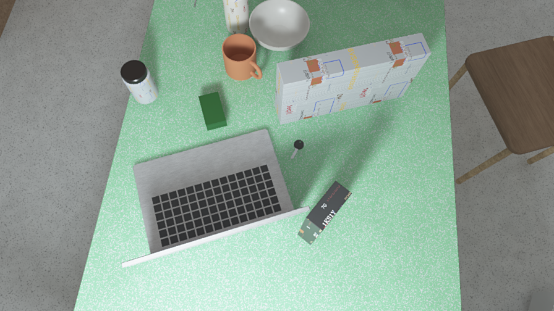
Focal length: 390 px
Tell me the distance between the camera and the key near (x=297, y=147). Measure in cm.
Approx. 91.9 cm
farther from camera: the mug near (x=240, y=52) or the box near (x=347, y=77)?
The mug
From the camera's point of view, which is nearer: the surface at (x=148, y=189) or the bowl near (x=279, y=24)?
The surface at (x=148, y=189)
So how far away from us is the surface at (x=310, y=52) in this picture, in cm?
Approx. 101.4 cm
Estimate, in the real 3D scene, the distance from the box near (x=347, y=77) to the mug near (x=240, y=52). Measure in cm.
Approx. 32.1 cm
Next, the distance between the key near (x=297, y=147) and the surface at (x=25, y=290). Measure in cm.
Approx. 144.5 cm
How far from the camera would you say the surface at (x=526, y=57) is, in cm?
Approx. 156.5 cm
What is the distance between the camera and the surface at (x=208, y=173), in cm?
Approx. 88.2 cm
